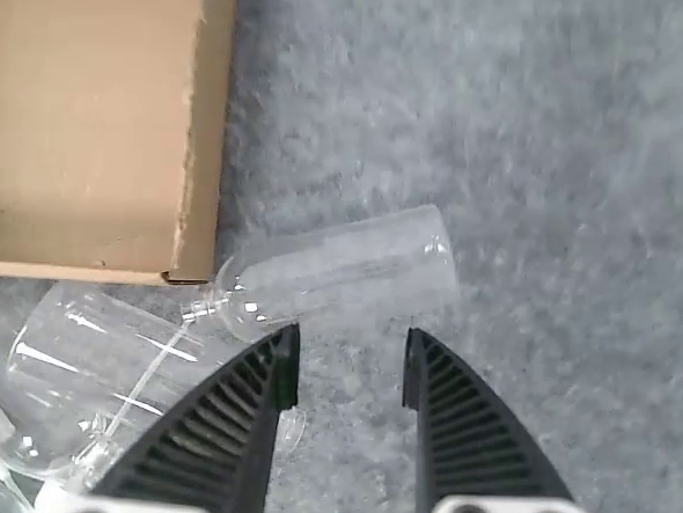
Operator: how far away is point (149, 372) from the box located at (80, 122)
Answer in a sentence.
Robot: The vector from the box located at (80, 122) to point (149, 372) has a length of 0.129 m.
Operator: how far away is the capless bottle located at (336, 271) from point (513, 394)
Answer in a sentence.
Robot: The vector from point (513, 394) to the capless bottle located at (336, 271) has a length of 0.097 m.
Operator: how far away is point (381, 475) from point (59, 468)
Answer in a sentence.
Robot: The vector from point (59, 468) to point (381, 475) has a length of 0.150 m.
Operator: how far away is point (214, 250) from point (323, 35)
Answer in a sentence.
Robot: The vector from point (323, 35) to point (214, 250) has a length of 0.118 m.
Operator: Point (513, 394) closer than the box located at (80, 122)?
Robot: yes
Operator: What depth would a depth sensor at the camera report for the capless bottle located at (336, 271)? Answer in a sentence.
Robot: The estimated depth of the capless bottle located at (336, 271) from the camera is 0.244 m.
